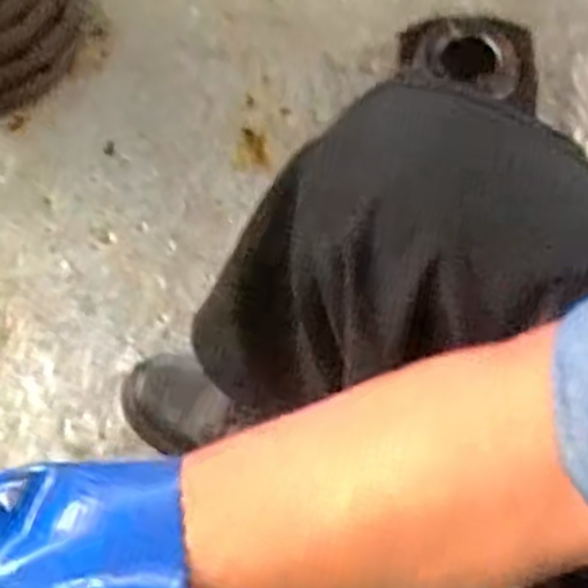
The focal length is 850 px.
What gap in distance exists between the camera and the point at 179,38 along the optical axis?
3.572 feet

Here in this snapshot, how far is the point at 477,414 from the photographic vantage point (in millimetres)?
325

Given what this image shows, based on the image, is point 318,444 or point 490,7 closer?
point 318,444

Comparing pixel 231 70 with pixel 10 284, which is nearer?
pixel 10 284

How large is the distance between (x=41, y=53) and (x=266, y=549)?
82.7 centimetres

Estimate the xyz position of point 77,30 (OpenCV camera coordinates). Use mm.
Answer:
(-265, -322, 1014)

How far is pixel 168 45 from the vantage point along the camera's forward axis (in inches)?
42.90

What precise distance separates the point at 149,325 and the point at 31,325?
0.124 m

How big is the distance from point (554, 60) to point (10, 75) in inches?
27.47

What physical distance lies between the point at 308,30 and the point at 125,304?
1.486 ft

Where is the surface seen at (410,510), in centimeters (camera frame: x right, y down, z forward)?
(4.1, 7.7, 31.5)

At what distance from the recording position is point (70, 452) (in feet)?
2.832

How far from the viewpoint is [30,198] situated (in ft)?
3.226

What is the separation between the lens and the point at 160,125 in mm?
1045

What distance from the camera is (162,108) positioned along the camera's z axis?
1063mm

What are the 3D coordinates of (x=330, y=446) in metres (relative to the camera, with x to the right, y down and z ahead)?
(0.014, 0.057, 0.328)

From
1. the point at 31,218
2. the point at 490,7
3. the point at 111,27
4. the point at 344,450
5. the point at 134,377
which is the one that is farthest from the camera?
the point at 490,7

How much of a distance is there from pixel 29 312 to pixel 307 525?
66.8 centimetres

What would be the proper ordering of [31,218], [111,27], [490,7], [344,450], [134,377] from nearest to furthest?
1. [344,450]
2. [134,377]
3. [31,218]
4. [111,27]
5. [490,7]

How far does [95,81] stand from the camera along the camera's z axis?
104.1 centimetres

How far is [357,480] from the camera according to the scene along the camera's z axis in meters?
0.319

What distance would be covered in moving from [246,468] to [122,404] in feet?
1.851

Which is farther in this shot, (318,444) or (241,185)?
(241,185)
